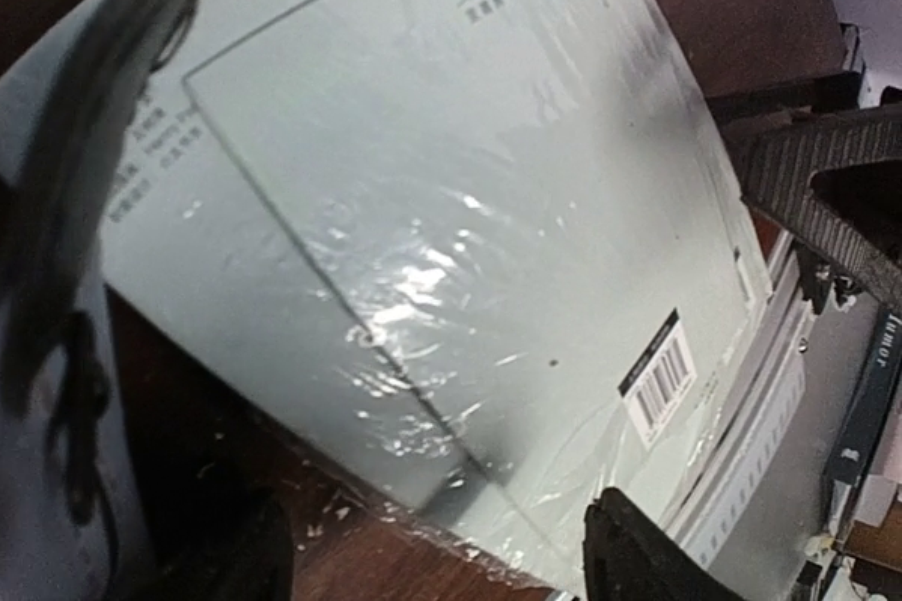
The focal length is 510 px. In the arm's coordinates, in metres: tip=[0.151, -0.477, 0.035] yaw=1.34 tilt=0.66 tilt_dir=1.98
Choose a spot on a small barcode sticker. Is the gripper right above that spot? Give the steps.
Small barcode sticker: pixel (655, 386)
Where the gripper would land: (422, 503)
Offset right in the picture: about 0.080 m
Offset up in the picture: about 0.013 m
Picture right, in the arm's axes = (cos(yaw), sin(yaw)) = (cos(1.34), sin(1.34)) = (0.229, 0.973)
Picture up, in the arm's axes = (-sin(yaw), cos(yaw)) = (-0.973, 0.229)
Move = offset right * picture right + offset up * picture up = 0.080 * (0.229, 0.973) + 0.013 * (-0.973, 0.229) = (0.006, 0.081) m
Goal = tip + move = (0.151, -0.477) + (0.006, 0.081) = (0.157, -0.396) m
Distance to move = sqrt(0.006^2 + 0.081^2) = 0.081 m
Lined up (within 0.02 m)? 0.081 >= 0.02, so no
